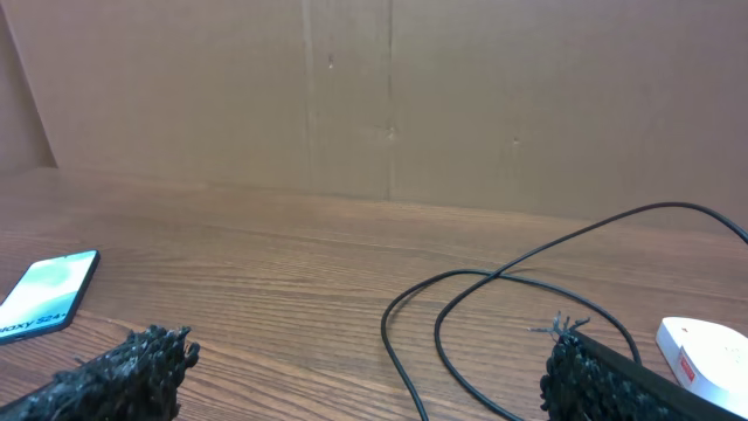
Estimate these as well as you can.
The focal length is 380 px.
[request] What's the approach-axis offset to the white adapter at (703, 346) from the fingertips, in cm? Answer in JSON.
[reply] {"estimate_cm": 16.1}
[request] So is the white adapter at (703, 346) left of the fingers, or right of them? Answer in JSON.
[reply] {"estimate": "right"}
